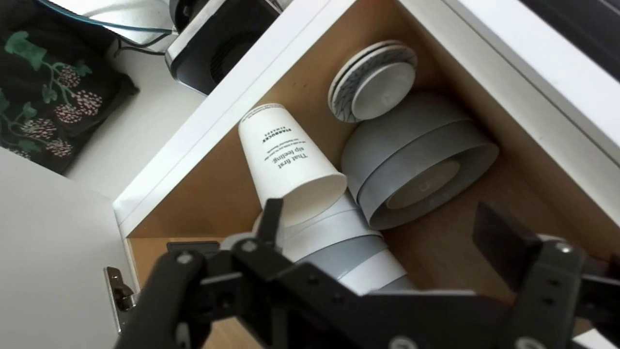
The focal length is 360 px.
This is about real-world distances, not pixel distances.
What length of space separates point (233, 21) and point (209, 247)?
31.1cm

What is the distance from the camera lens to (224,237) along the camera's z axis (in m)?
0.514

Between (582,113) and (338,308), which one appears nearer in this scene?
(338,308)

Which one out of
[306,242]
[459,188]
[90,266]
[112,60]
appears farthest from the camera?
[112,60]

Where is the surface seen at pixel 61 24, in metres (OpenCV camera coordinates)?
(-0.725, -0.438, 1.027)

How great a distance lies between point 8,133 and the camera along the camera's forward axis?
42.01 inches

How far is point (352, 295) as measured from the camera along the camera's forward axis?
0.087m

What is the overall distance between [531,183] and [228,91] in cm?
38.1

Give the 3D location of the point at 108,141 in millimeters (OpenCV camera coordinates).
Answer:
(-649, -110, 1129)

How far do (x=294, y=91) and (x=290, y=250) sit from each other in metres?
0.205

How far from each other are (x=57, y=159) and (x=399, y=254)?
1.128m

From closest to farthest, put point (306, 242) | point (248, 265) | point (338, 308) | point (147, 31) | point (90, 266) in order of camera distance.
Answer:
point (338, 308)
point (248, 265)
point (90, 266)
point (306, 242)
point (147, 31)

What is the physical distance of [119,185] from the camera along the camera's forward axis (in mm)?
1072

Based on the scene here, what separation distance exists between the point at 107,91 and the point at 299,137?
97.5 cm

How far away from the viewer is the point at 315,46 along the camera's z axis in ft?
0.973

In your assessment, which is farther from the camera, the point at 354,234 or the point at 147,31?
the point at 147,31

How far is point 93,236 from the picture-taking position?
344mm

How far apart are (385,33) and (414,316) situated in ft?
0.931

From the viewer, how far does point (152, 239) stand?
417 mm

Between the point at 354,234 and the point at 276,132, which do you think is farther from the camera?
the point at 354,234

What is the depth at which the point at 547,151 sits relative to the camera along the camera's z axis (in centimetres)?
19.2

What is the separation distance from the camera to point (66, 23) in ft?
3.382

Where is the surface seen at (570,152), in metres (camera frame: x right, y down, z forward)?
(0.134, -0.013, 0.185)
